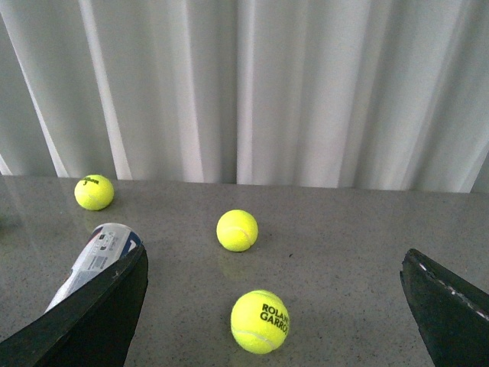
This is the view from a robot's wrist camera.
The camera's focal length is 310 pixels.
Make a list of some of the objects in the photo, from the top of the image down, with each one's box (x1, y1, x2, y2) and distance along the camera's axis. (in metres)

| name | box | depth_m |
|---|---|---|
| yellow tennis ball | [74, 175, 114, 210] | 0.564 |
| yellow tennis ball | [216, 209, 258, 252] | 0.473 |
| yellow tennis ball | [231, 290, 290, 354] | 0.326 |

